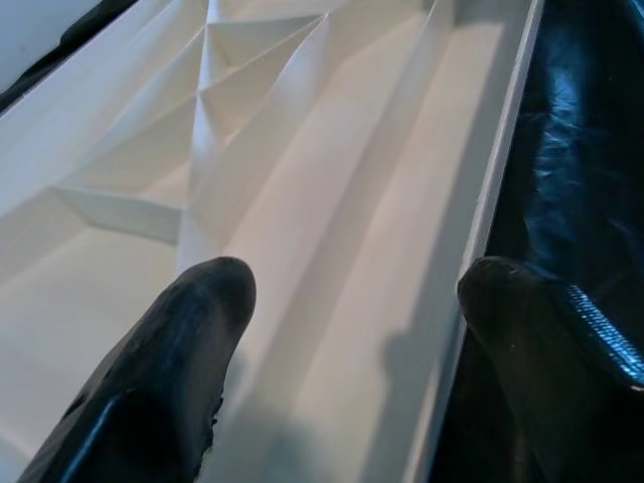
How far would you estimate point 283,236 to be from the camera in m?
0.170

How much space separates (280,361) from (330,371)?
1.8 centimetres

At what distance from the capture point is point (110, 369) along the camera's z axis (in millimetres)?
60

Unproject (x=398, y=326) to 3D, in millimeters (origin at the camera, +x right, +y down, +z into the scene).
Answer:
(24, 30, 139)

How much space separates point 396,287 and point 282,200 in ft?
0.216

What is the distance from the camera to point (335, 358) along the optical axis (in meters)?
0.139

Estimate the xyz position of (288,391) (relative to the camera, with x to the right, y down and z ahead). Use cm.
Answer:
(-1.3, 5.1, 13.5)

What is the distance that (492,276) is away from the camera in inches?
3.61

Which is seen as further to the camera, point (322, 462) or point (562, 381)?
point (322, 462)

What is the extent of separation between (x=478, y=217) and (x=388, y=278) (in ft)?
0.130

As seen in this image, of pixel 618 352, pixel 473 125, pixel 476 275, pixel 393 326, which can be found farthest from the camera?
pixel 473 125

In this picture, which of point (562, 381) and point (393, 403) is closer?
point (562, 381)

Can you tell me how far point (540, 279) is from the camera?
76mm

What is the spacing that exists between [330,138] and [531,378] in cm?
14.7

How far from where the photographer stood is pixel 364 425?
0.404 ft

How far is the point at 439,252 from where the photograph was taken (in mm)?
152

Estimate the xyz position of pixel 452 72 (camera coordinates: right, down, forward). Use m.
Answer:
(0.063, -0.084, 0.210)

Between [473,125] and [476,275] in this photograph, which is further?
[473,125]

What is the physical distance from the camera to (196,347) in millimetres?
69

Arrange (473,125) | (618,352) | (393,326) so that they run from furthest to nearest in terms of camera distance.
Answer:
1. (473,125)
2. (393,326)
3. (618,352)

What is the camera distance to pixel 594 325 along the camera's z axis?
0.065 m

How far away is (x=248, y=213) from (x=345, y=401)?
0.302 ft

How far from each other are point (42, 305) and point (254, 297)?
4.82 inches
